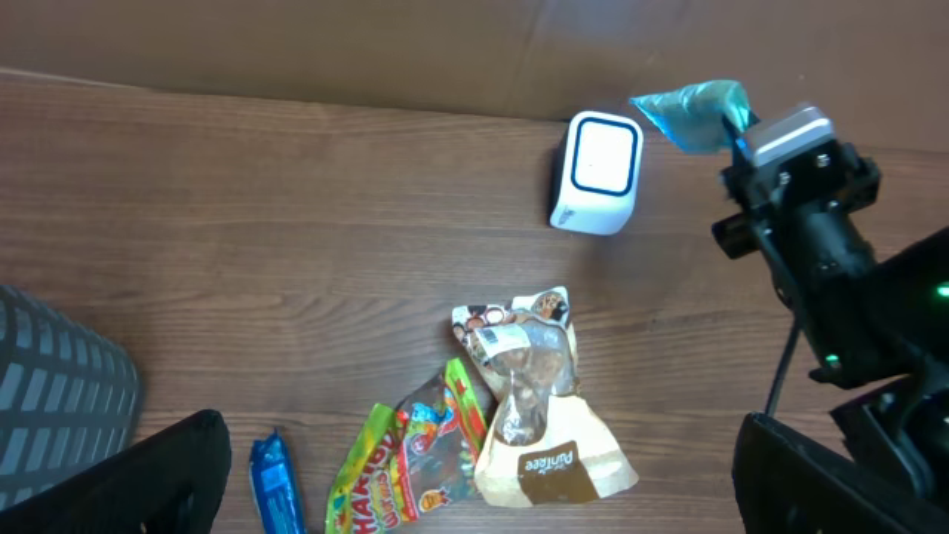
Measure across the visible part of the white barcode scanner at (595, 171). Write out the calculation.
Real size ≈ 13.7 cm
Edges: (587, 231), (603, 114)
Size in pixels = sqrt((603 - 587)^2 + (231 - 114)^2) = 118 px
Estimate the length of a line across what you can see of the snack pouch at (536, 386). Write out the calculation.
Real size ≈ 21.0 cm
Edges: (518, 296), (560, 500)
Size in pixels = sqrt((560 - 518)^2 + (500 - 296)^2) = 208 px
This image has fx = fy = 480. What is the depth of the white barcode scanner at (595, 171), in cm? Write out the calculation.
Depth = focal length * real size / size in pixels = 480 * 13.7 / 118 = 55.7 cm
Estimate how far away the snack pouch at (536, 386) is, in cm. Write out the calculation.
Depth = focal length * real size / size in pixels = 480 * 21.0 / 208 = 48.5 cm
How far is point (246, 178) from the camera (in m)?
0.562
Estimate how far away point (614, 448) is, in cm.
49.4
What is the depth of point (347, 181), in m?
0.579
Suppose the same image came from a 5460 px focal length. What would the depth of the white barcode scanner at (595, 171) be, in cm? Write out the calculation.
Depth = focal length * real size / size in pixels = 5460 * 13.7 / 118 = 633.9 cm
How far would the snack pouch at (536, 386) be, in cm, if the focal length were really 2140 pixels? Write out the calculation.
Depth = focal length * real size / size in pixels = 2140 * 21.0 / 208 = 216.1 cm
